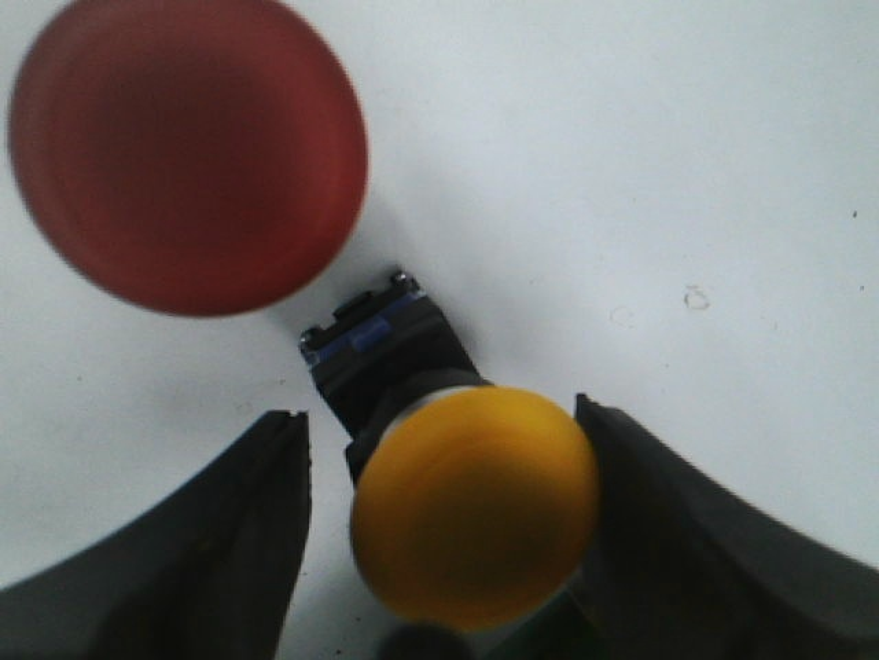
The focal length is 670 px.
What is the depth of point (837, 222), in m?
0.201
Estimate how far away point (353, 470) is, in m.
0.121
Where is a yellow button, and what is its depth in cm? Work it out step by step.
Location: (474, 514)
Edge pixels: (451, 626), (500, 389)
Size in pixels = √((500 − 451)² + (626 − 389)²) = 242 px
Physical size ≈ 3.6 cm
Depth = focal length × physical size / size in pixels = 670 × 3.6 / 242 = 10.0 cm
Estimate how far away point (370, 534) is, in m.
0.096
